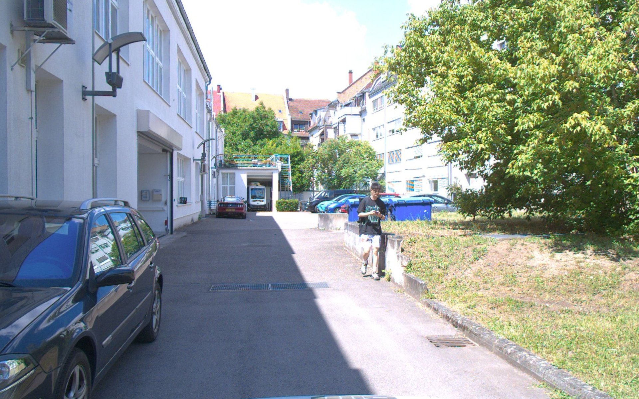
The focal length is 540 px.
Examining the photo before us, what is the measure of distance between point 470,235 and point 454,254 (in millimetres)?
1620

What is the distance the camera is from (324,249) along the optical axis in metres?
15.0

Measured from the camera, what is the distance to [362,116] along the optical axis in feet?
216

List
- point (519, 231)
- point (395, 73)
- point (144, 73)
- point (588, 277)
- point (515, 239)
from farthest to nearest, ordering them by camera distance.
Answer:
point (144, 73), point (395, 73), point (519, 231), point (515, 239), point (588, 277)

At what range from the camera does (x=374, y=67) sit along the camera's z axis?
11.8 metres

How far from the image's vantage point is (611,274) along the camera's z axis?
7326 millimetres

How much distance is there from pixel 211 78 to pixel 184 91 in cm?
823

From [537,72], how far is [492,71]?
2583 mm

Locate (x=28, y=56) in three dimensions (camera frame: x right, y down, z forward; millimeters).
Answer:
(-4017, -1812, 7278)

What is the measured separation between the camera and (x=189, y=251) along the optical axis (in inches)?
590

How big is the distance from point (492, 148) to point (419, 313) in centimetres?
407

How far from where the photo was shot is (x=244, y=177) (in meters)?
50.8

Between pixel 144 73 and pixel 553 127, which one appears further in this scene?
pixel 144 73

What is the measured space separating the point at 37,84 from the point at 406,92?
6656 mm

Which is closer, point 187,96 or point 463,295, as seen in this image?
point 463,295

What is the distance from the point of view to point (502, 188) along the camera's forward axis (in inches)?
487

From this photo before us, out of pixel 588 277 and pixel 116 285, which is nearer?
pixel 116 285

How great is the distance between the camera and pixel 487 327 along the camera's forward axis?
6056 millimetres

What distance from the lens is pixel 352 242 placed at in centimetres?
1406

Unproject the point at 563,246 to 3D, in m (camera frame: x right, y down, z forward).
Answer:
(3.92, 0.79, 8.81)

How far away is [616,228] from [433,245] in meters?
3.44

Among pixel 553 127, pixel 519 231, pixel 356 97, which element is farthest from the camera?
pixel 356 97

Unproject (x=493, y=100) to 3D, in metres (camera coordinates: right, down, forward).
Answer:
(3.08, -1.66, 9.80)
